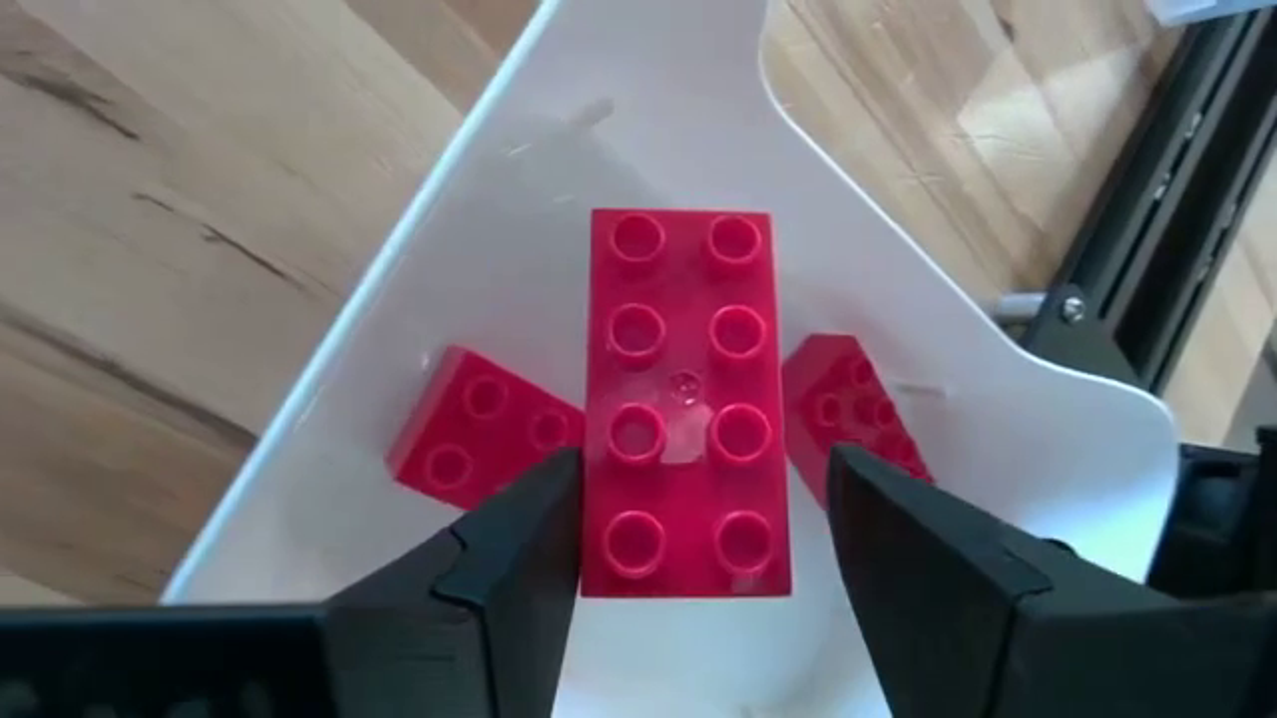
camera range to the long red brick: 10 centimetres.
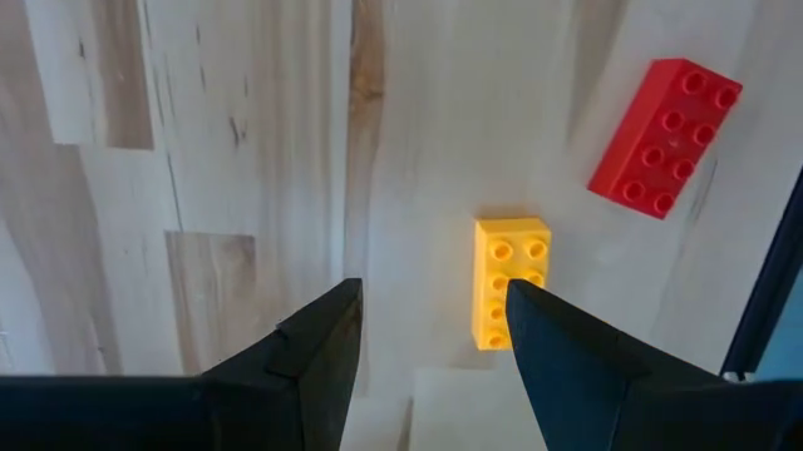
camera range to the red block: 17 centimetres.
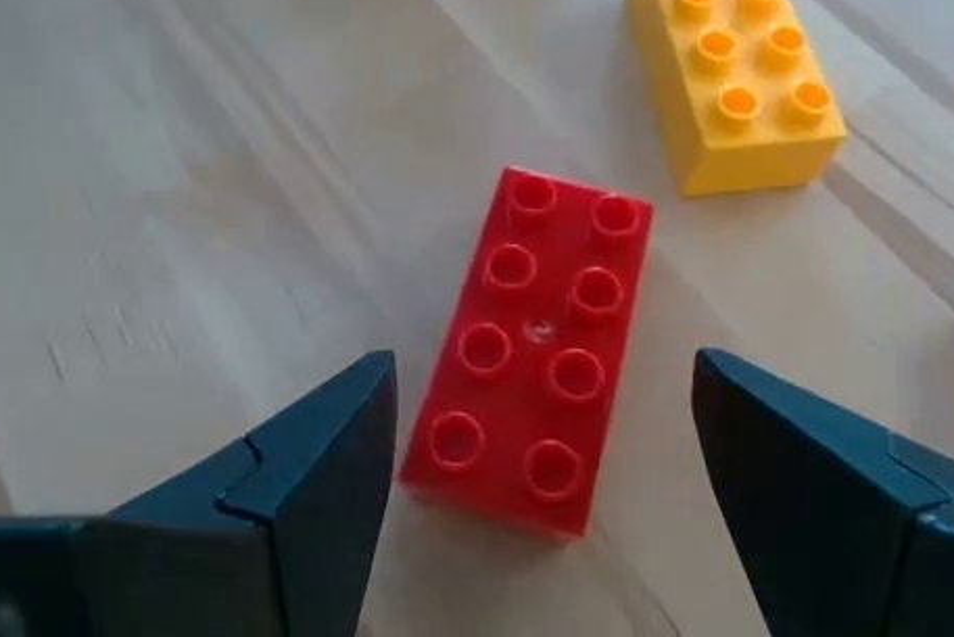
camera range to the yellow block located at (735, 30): 15 centimetres.
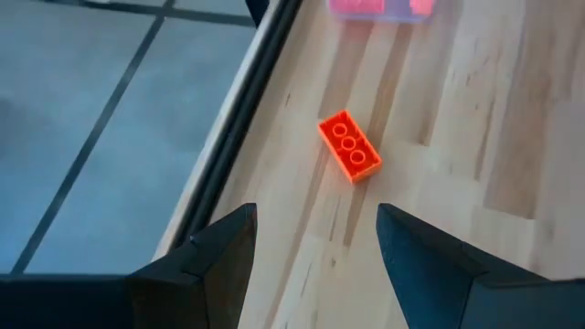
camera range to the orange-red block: 28 centimetres.
